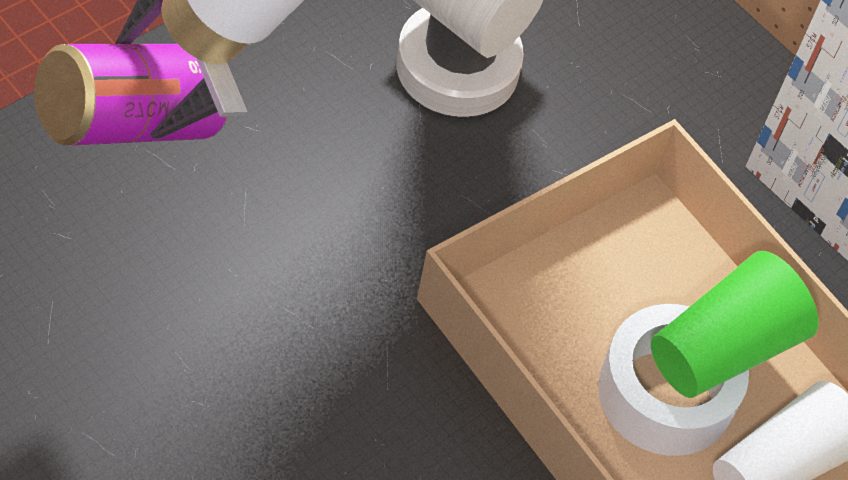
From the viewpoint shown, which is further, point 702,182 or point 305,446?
point 702,182

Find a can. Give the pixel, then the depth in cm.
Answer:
(116, 93), 113.8 cm

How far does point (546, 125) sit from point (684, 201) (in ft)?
0.47

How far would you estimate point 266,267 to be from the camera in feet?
4.82

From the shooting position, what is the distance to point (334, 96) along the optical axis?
157.3 cm

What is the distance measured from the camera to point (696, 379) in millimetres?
1342

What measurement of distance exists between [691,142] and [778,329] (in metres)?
0.21

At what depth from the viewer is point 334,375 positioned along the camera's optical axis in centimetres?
141.9

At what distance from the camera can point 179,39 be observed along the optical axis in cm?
111.0

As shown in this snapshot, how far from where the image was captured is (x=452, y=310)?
4.641 ft

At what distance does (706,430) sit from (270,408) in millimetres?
344

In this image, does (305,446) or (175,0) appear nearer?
(175,0)

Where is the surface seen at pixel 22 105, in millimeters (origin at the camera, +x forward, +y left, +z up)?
(1530, 349, 117)

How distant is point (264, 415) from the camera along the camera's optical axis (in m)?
1.39

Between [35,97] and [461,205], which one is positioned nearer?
[35,97]

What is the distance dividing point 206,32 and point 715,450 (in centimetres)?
57.2

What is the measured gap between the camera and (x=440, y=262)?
55.11 inches

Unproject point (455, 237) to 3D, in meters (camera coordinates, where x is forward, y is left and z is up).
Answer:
(1.414, -0.025, 0.002)
